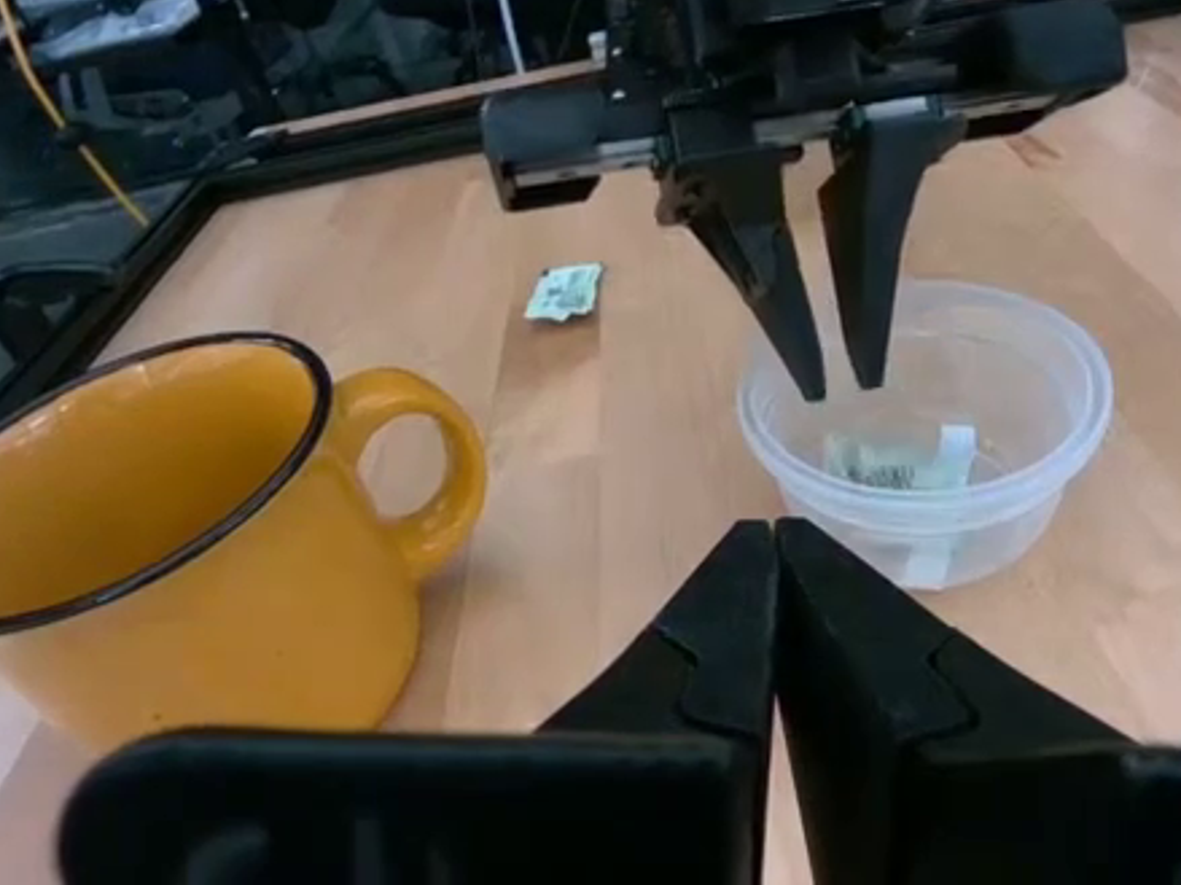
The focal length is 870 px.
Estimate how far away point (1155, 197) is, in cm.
42.5
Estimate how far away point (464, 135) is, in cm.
64.9
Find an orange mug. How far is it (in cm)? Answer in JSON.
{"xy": [168, 563], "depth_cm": 18.8}
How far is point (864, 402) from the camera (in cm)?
30.9
